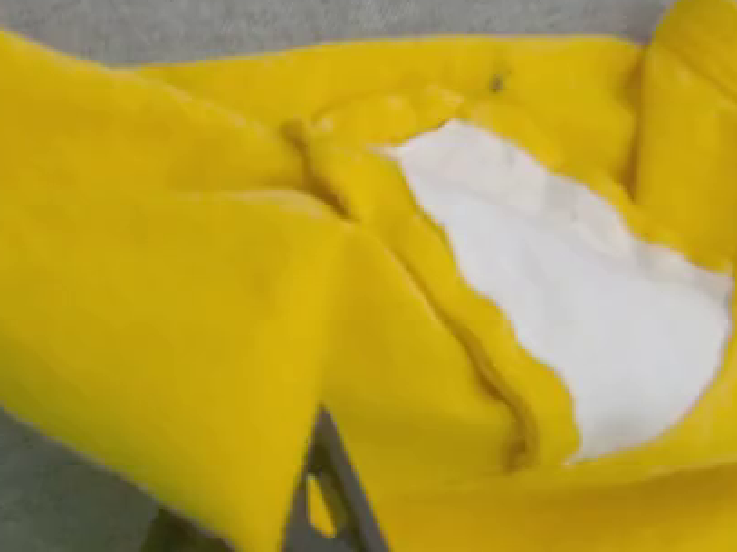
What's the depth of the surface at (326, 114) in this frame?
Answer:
Around 15.2 cm
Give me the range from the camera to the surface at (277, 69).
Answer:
Around 14.7 cm
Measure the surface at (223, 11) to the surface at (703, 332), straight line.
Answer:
Around 10.0 cm
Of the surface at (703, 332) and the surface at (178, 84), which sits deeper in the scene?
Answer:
The surface at (703, 332)
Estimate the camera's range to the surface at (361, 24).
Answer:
Around 16.3 cm
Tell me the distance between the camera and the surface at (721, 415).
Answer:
Around 16.1 cm
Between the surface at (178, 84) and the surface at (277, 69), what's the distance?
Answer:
Around 1.8 cm
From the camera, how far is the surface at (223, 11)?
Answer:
Around 15.0 cm
